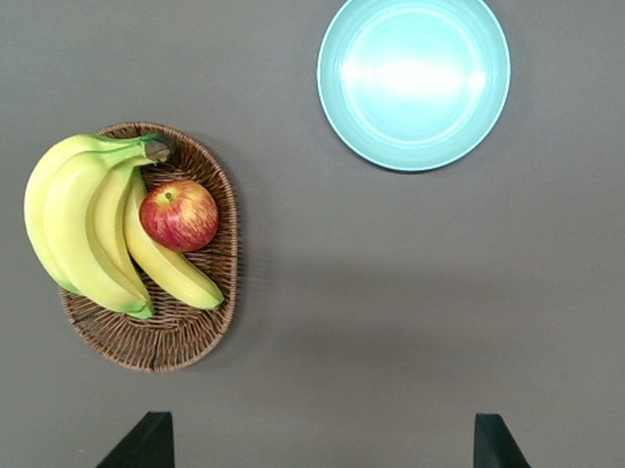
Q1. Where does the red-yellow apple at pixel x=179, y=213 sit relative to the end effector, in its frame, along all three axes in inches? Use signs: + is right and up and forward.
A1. -6.7, +2.0, +13.8

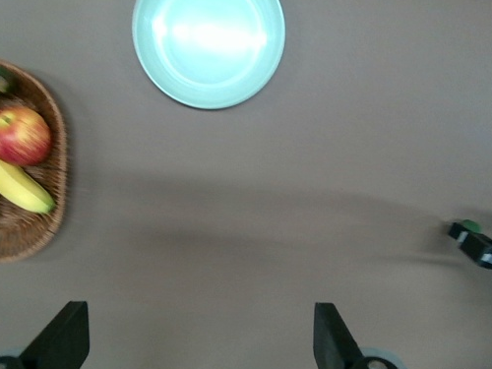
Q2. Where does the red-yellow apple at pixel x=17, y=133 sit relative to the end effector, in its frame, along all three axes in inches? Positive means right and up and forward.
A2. -9.8, +3.0, +12.2

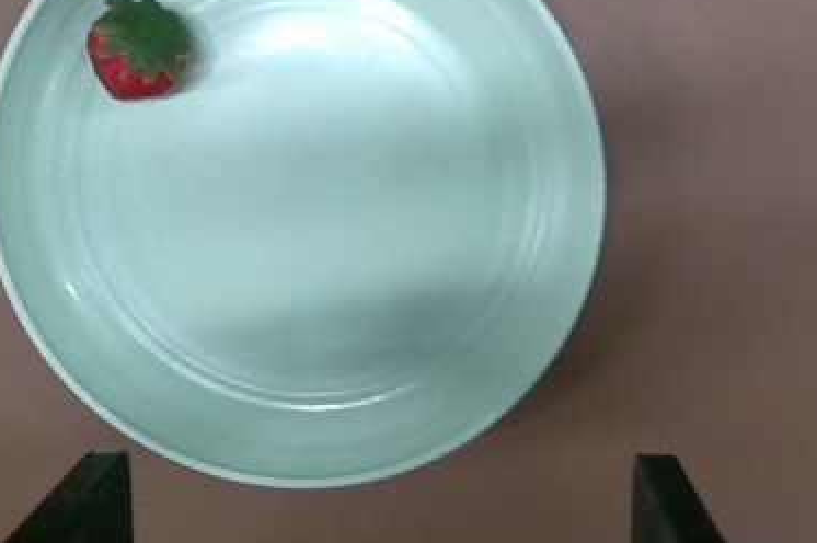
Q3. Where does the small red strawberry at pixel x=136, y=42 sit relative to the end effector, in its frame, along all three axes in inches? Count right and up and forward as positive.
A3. -3.2, +3.4, +4.1

